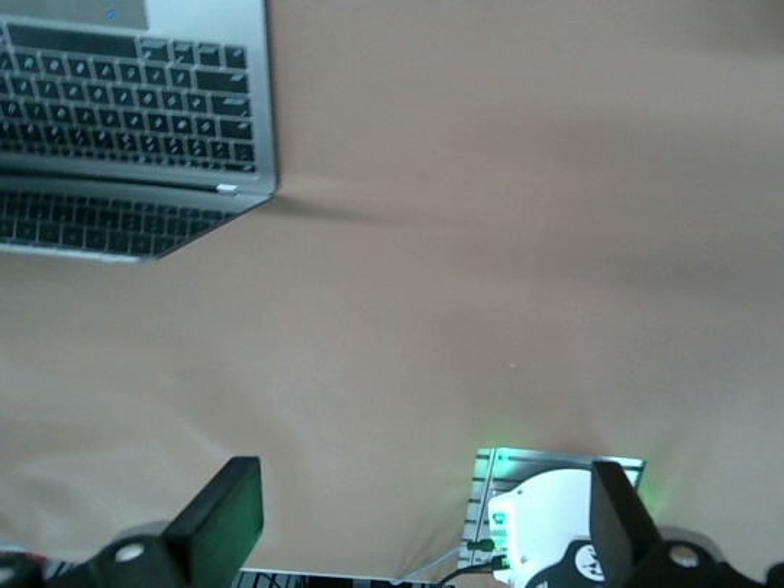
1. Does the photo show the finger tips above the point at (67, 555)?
yes
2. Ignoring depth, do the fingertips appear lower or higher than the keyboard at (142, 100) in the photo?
lower
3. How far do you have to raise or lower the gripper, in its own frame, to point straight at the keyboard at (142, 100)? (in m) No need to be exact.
up by 0.16
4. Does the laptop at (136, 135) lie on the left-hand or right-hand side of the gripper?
left
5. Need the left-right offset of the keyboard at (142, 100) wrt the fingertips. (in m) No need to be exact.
left by 0.24
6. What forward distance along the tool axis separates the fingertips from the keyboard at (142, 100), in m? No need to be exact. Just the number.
0.30
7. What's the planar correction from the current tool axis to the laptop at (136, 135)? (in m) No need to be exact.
left by 0.26, then up by 0.13
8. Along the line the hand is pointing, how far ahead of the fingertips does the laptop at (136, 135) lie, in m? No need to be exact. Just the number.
0.31
